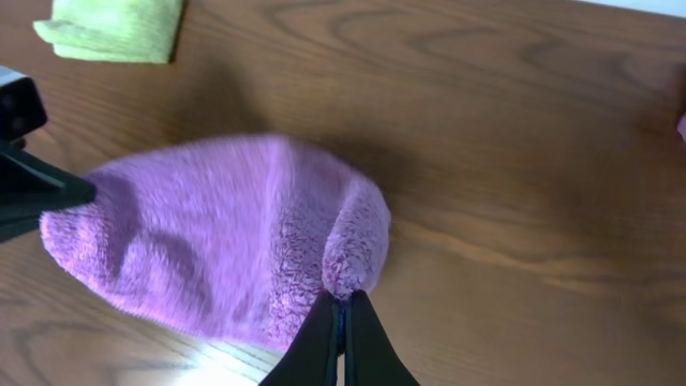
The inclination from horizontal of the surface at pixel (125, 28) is 12°.
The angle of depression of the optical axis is 75°.
